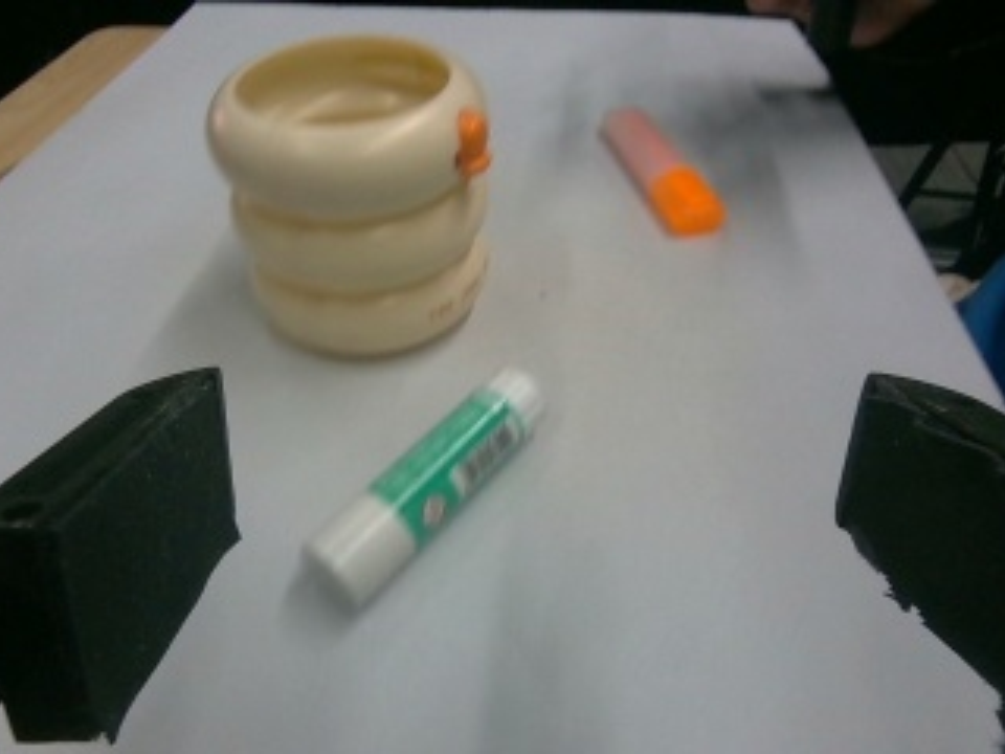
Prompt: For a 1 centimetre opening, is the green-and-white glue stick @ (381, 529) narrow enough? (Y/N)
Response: N.

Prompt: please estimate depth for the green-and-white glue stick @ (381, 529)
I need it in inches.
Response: 8 inches.

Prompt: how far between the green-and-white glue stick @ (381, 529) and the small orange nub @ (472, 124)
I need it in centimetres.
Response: 14 centimetres.

